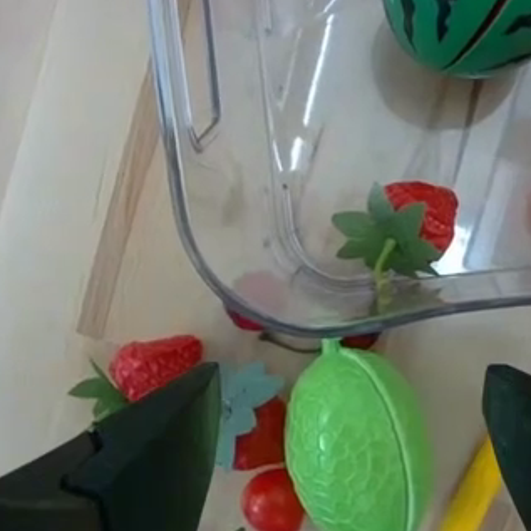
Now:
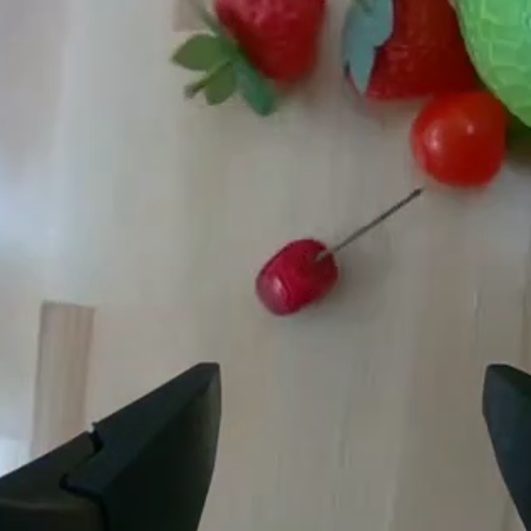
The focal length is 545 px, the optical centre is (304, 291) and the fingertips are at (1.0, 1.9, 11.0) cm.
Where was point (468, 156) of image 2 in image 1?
[276, 521]
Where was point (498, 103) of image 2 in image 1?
[295, 493]
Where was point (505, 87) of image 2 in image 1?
[300, 483]
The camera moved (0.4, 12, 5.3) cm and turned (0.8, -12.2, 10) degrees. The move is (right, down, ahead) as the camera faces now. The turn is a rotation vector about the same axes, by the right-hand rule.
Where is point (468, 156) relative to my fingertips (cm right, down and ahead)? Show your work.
Match in image 1: (276, 521)
Lens distortion: small
Corrected for the turn = (276, 521) rotated by (-0.8, 12.2, -10) degrees = (435, 526)
Parallax in y = 526 - 156 = 370 px
Pixels from centre = 526 - 291 = 235 px
Depth = (focal length × move down - pixels from centre × move ahead) / parallax = (545 × 12 - 235 × 5.3) / 370 = (6540 - 1245.5) / 370 = 5294.5 / 370 = 14.3 cm
Right of the camera = (x - centre x) × depth / focal length = (468 - 304) × 14.3 / 545 = 4.3 cm
Down from the camera = (y - centre y) × depth / focal length = (156 - 291) × 14.3 / 545 = -3.5 cm
From the fingertips = (right, down, depth) - fingertips = (4.3, -3.5, 14.3) - (1.0, 1.9, 11.0) = (3.3, -5.4, 3.3) cm
Between the fingers? no
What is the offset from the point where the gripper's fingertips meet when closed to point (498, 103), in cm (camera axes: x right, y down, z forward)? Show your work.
Match in image 1: (295, 493)
Lens distortion: small
Corrected for the turn = (295, 493) rotated by (-0.8, 12.2, -10) degrees = (450, 495)
Parallax in y = 495 - 103 = 392 px
Pixels from centre = 495 - 291 = 204 px
Depth = (focal length × move down - pixels from centre × move ahead) / parallax = (545 × 12 - 204 × 5.3) / 392 = (6540 - 1081.2) / 392 = 5458.8 / 392 = 13.9 cm
Right of the camera = (x - centre x) × depth / focal length = (498 - 304) × 13.9 / 545 = 4.9 cm
Down from the camera = (y - centre y) × depth / focal length = (103 - 291) × 13.9 / 545 = -4.8 cm
From the fingertips = (right, down, depth) - fingertips = (4.9, -4.8, 13.9) - (1.0, 1.9, 11.0) = (3.9, -6.7, 2.9) cm
Between the fingers? no
